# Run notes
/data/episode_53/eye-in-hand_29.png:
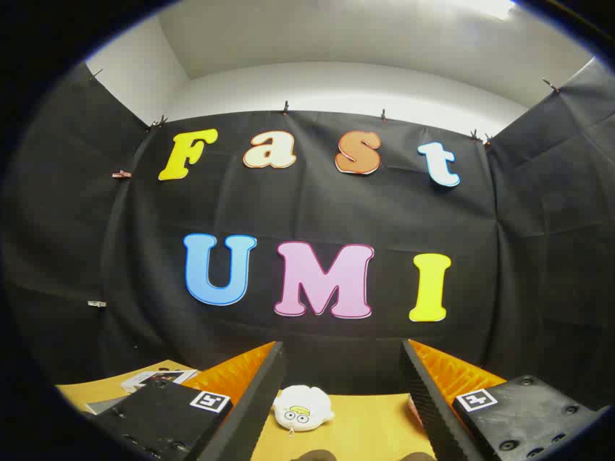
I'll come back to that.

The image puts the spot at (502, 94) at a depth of 1.442 m.
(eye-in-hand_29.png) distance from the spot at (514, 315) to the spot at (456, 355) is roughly 0.341 m
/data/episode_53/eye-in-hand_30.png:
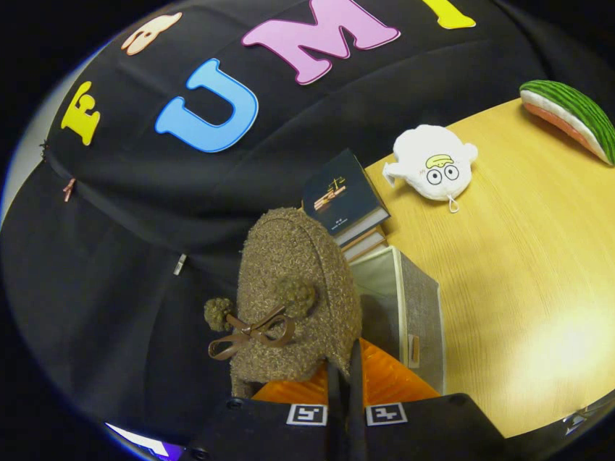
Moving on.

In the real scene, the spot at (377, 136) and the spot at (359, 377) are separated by 0.755 m, point to point.
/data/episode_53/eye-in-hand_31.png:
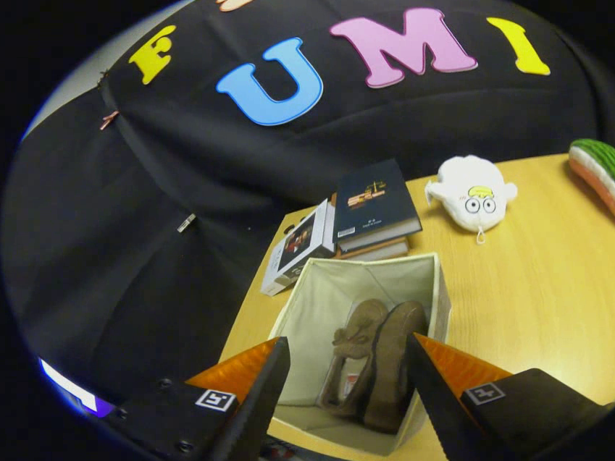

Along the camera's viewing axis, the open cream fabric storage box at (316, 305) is 0.366 m out.
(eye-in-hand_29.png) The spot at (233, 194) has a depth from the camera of 0.993 m.
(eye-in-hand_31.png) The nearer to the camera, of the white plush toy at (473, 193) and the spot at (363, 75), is the white plush toy at (473, 193).
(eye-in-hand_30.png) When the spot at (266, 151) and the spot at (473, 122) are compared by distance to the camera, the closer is the spot at (473, 122).
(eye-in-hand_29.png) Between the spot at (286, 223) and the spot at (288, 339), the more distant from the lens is the spot at (286, 223).
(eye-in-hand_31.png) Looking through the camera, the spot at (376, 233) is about 0.412 m away.
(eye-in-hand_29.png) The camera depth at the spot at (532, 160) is 0.781 m.
